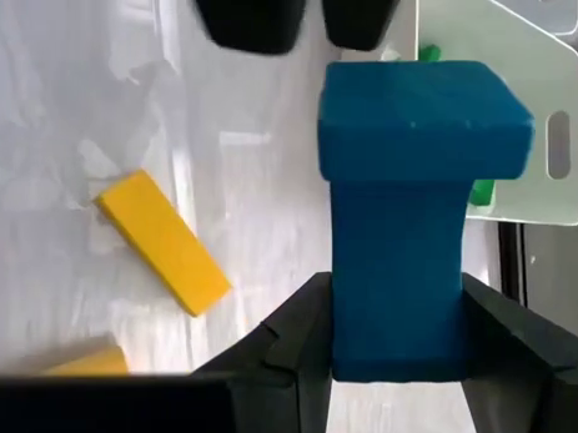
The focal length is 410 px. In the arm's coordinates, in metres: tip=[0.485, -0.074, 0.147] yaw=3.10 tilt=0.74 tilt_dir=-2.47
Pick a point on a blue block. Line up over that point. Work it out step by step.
Blue block: at (427, 130)
Going straight down, the gripper lands at: (223, 278)
Offset right in the image ≈ -0.030 m, after correcting for the viewing angle (in raw pixels, the point is right of the landing spot)
Offset up in the image ≈ 0.027 m
Image right, in the arm's axes = (cos(yaw), sin(yaw)) = (cos(3.10), sin(3.10)) = (-0.999, 0.042)
Image up, in the arm's axes = (-sin(yaw), cos(yaw)) = (-0.042, -0.999)
Move = offset right · image right + offset up · image up = -0.030 · (-0.999, 0.042) + 0.027 · (-0.042, -0.999) = (0.029, -0.028) m
Goal = tip + move = (0.485, -0.074) + (0.029, -0.028) = (0.514, -0.102) m
Distance to move = √(0.029² + (-0.028)²) = 0.040 m
Lined up to begin with (within 0.02 m)? 0.040 ≥ 0.02, so no
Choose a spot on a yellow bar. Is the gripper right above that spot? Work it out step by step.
Yellow bar: at (139, 210)
Going straight down, the gripper lands at: (223, 278)
Offset right in the image ≈ -0.042 m
Offset up in the image ≈ 0.033 m
Image right, in the arm's axes = (cos(yaw), sin(yaw)) = (cos(3.10), sin(3.10)) = (-0.999, 0.042)
Image up, in the arm's axes = (-sin(yaw), cos(yaw)) = (-0.042, -0.999)
Move = offset right · image right + offset up · image up = -0.042 · (-0.999, 0.042) + 0.033 · (-0.042, -0.999) = (0.041, -0.035) m
Goal = tip + move = (0.485, -0.074) + (0.041, -0.035) = (0.526, -0.109) m
Distance to move = √(0.041² + (-0.035)²) = 0.054 m
Lined up (within 0.02 m)? 0.054 ≥ 0.02, so no
